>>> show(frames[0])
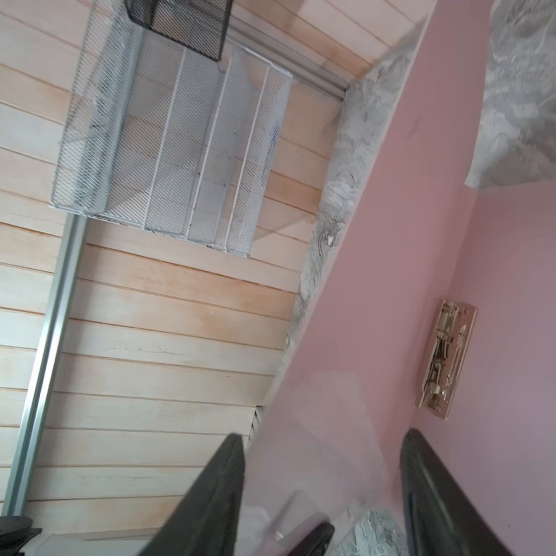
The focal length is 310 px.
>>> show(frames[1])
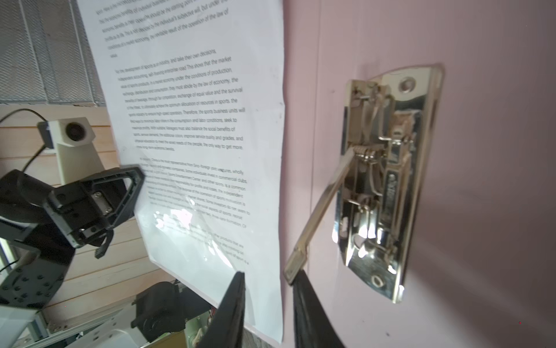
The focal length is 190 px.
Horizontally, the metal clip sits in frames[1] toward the right.
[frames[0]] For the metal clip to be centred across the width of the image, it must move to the left.
